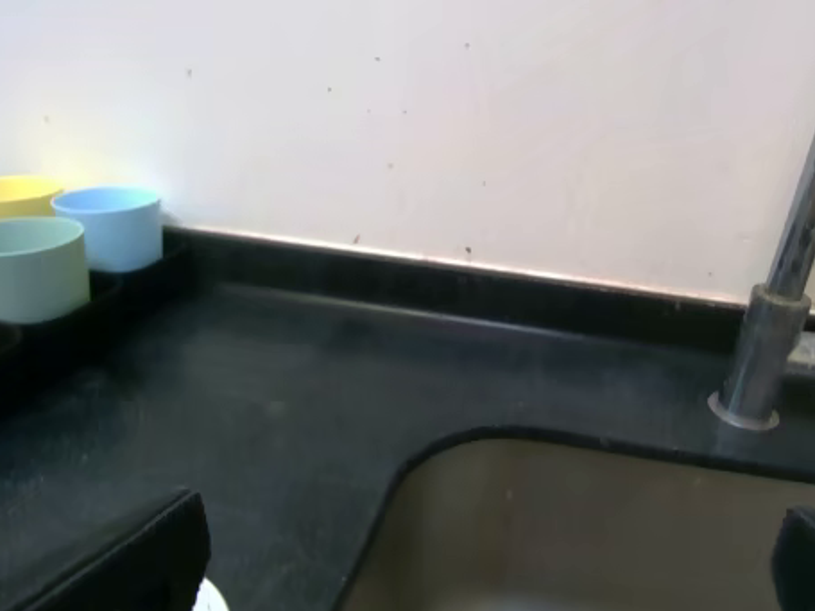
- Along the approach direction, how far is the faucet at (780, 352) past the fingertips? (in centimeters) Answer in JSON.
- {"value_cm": 25.5}
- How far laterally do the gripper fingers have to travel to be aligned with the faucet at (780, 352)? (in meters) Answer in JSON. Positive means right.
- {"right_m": 0.178}
